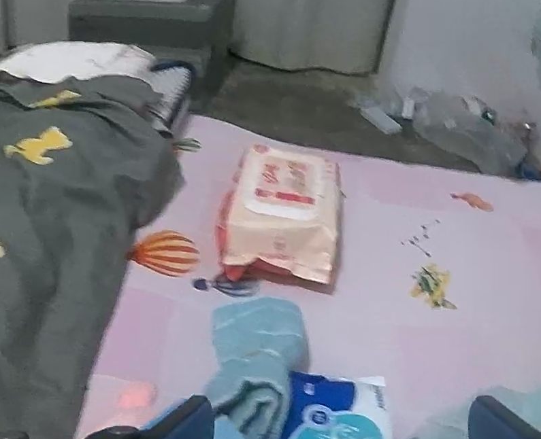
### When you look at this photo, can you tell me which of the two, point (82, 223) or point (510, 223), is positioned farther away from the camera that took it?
Point (510, 223)

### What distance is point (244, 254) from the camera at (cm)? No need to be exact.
~47 centimeters

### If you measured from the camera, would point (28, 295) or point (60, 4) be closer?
Point (28, 295)

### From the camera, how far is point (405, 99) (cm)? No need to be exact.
~213 centimeters

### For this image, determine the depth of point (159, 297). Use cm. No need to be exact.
~44 centimeters

